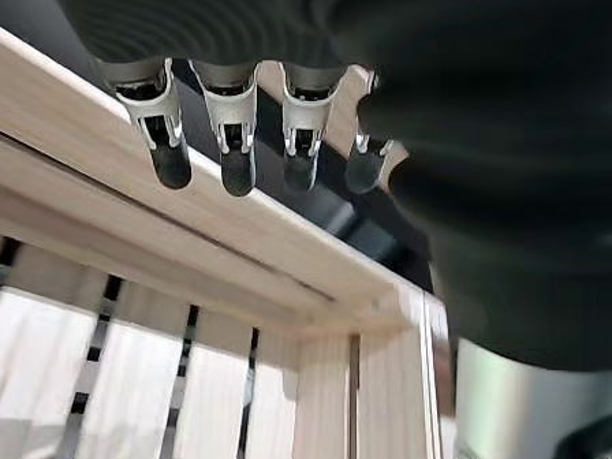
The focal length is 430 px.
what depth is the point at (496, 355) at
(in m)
Approximately 0.10 metres
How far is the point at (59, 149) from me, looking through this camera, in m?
Approximately 0.25 metres
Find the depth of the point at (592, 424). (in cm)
Approximately 11 centimetres
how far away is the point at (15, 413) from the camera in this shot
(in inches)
Approximately 10 inches
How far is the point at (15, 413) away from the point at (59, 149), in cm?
Approximately 17 centimetres
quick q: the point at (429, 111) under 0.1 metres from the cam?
Yes
